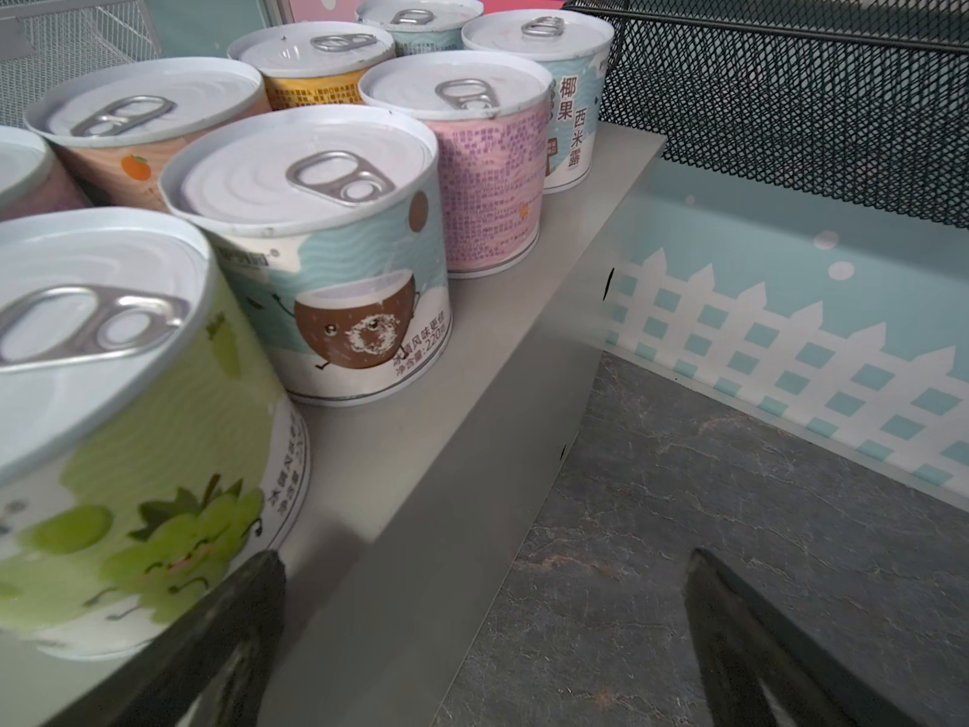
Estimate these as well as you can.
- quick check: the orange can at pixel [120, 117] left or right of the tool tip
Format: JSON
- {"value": "left"}
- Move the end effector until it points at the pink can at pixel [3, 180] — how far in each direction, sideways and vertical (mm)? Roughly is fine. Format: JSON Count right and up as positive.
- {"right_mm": -126, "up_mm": 76}
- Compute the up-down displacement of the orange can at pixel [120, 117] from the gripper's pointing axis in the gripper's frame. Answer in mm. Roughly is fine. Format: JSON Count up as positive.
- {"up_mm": 91}
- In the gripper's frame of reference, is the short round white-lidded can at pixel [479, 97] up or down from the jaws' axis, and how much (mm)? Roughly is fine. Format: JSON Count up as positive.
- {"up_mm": 97}
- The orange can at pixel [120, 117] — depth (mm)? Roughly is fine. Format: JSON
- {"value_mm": 137}
